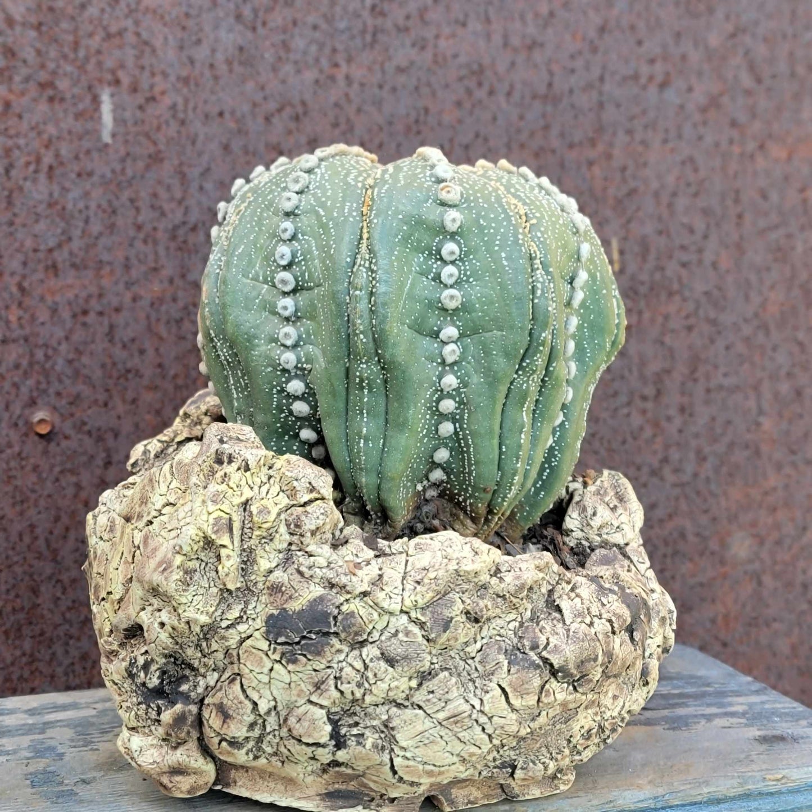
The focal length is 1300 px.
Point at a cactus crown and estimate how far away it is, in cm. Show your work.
Pixel: (410, 330)
Edges: (212, 235), (585, 411)
Span in pixels = √((585 - 212)² + (411 - 235)²) = 412 px
Real span ≈ 9.9 cm
Distance = focal length × real span / span in pixels = 1300 × 9.9 / 412 = 31.2 cm
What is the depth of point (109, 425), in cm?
41.2
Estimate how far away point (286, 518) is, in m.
0.29
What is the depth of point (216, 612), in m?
0.29
